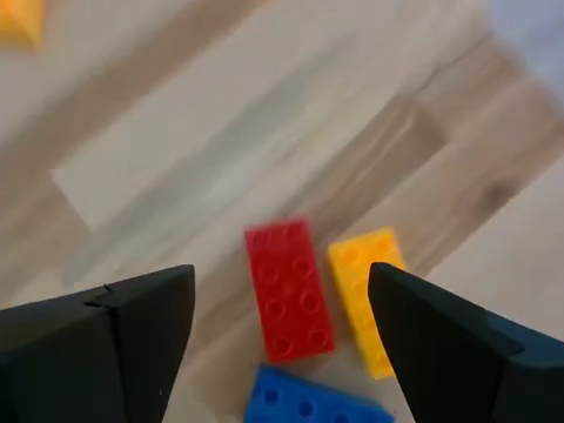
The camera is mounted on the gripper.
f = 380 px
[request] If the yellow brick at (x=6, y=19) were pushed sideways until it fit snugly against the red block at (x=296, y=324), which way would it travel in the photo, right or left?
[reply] Right
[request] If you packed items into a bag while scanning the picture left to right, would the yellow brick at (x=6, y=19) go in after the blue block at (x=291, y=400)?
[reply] No
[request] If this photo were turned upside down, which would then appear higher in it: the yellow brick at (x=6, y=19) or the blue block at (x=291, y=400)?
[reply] The blue block
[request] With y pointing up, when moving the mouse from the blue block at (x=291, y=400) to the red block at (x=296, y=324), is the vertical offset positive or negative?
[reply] Positive
